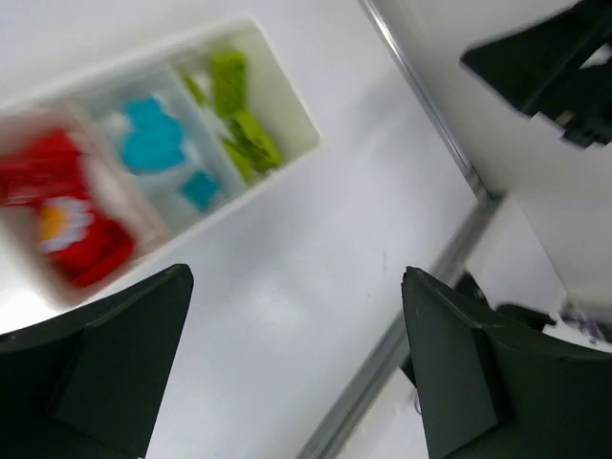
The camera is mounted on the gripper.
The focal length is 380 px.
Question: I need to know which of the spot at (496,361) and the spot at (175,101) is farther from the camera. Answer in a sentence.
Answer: Of the two, the spot at (496,361) and the spot at (175,101), the farther is the spot at (175,101).

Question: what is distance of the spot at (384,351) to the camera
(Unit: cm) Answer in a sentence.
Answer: From the viewpoint of this photo, the spot at (384,351) is 51.9 centimetres away.

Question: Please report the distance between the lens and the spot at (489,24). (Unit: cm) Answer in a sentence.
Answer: Seen from the camera, the spot at (489,24) lies at a depth of 50.6 centimetres.

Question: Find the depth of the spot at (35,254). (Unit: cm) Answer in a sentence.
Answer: From the viewpoint of this photo, the spot at (35,254) is 27.3 centimetres away.

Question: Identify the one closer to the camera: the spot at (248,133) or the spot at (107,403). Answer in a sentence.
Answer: In the comparison between the spot at (248,133) and the spot at (107,403), the closer to the camera is the spot at (107,403).

